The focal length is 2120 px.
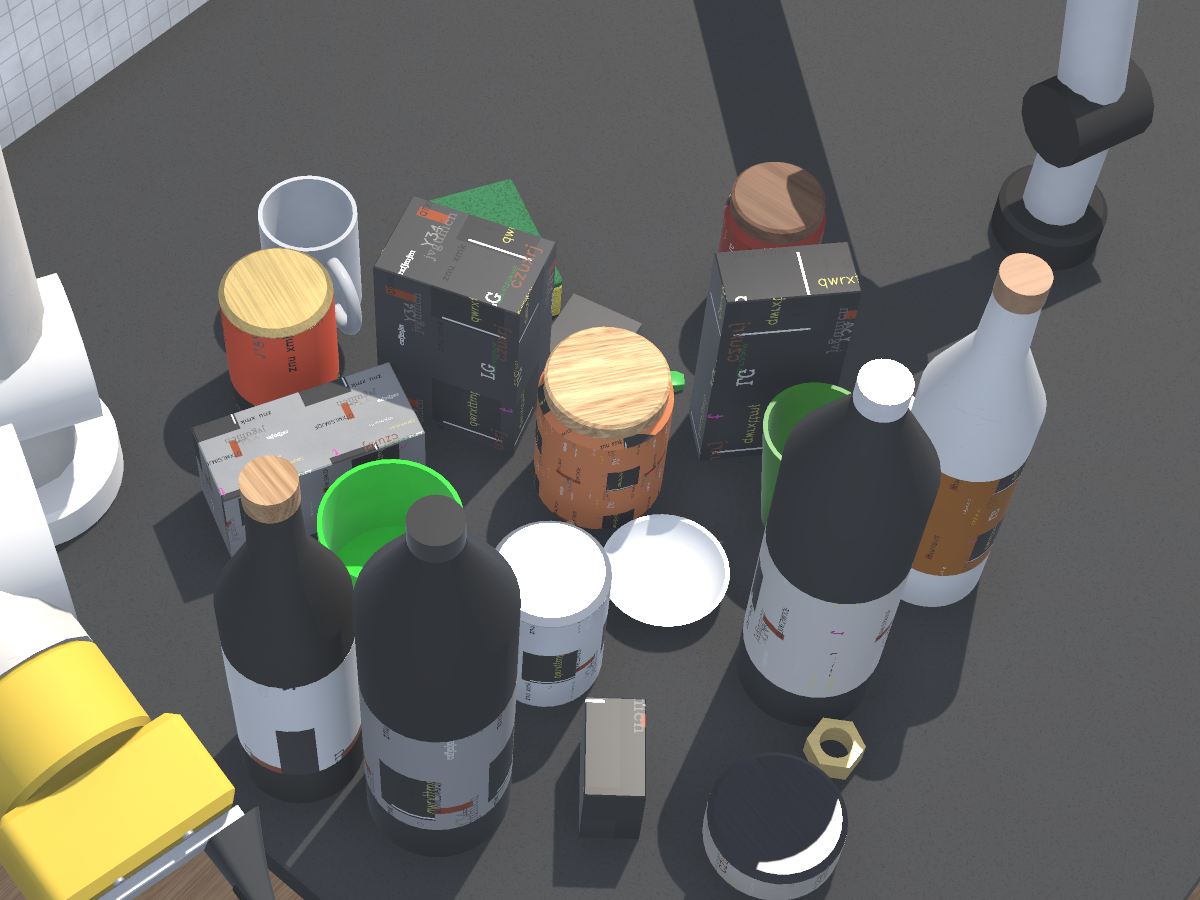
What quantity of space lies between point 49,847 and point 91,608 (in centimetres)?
52.2

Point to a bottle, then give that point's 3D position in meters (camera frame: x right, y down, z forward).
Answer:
[979, 432], at (0.221, -0.010, 1.236)

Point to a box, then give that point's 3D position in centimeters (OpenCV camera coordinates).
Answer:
(768, 338), at (10.7, -7.0, 134.2)

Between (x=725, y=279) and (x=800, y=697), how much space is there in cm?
26.2

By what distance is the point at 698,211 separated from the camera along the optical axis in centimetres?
157.5

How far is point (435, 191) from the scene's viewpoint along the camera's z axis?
157.1 centimetres

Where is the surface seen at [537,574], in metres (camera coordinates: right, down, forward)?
(-0.037, 0.074, 1.264)

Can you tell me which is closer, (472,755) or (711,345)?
(472,755)

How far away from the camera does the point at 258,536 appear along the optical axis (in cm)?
108.3

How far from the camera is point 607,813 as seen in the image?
1.260m

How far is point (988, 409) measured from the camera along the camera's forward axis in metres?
1.227

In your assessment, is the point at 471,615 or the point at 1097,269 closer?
the point at 471,615

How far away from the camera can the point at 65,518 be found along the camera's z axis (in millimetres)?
1361

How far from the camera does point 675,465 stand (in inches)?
56.94

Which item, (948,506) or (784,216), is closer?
(948,506)

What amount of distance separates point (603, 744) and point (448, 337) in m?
0.285

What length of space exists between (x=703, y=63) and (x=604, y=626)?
0.553m

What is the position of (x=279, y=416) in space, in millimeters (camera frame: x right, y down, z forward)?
(-205, -21, 1361)

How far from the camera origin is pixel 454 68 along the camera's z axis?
5.386 ft
